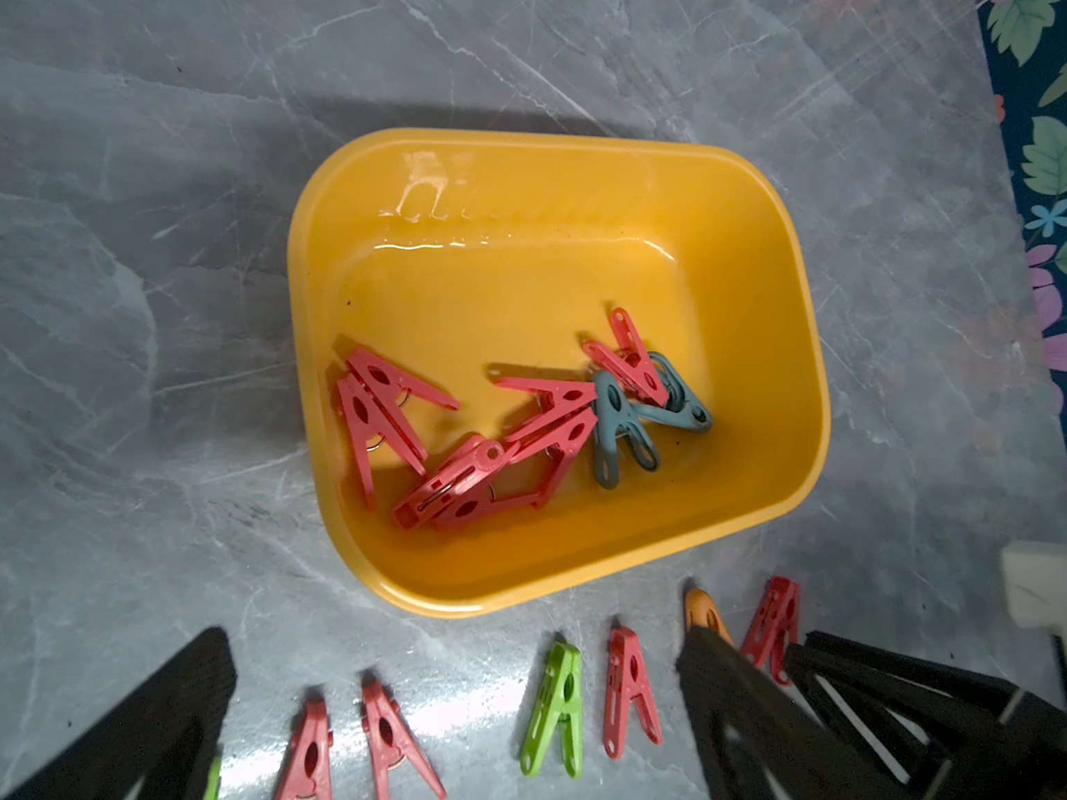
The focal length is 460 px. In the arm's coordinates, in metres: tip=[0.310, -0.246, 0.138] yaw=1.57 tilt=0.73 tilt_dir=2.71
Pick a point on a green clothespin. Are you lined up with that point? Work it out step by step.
Green clothespin: pixel (558, 709)
Spot straight below the gripper: (403, 588)
Error right in the image: about 0.089 m
Error up in the image: about -0.069 m
Image right, in the arm's axes = (cos(yaw), sin(yaw)) = (cos(1.57), sin(1.57)) = (0.001, 1.000)
Image up, in the arm's axes = (-sin(yaw), cos(yaw)) = (-1.000, 0.001)
Move = error right * image right + error up * image up = 0.089 * (0.001, 1.000) + (-0.069) * (-1.000, 0.001) = (0.069, 0.089) m
Goal = tip + move = (0.310, -0.246) + (0.069, 0.089) = (0.379, -0.157) m
Distance to move = sqrt(0.069^2 + 0.089^2) = 0.113 m
Lined up (within 0.02 m)? 0.113 >= 0.02, so no
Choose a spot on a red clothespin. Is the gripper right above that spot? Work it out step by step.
Red clothespin: pixel (392, 743)
Spot straight below the gripper: (403, 588)
Error right in the image: about 0.010 m, after correcting for the viewing angle (in raw pixels, the point is left of the landing spot)
Error up in the image: about -0.070 m
Image right, in the arm's axes = (cos(yaw), sin(yaw)) = (cos(1.57), sin(1.57)) = (0.001, 1.000)
Image up, in the arm's axes = (-sin(yaw), cos(yaw)) = (-1.000, 0.001)
Move = error right * image right + error up * image up = 0.010 * (0.001, 1.000) + (-0.070) * (-1.000, 0.001) = (0.070, 0.010) m
Goal = tip + move = (0.310, -0.246) + (0.070, 0.010) = (0.380, -0.236) m
Distance to move = sqrt(0.070^2 + 0.010^2) = 0.071 m
Lined up (within 0.02 m)? 0.071 >= 0.02, so no
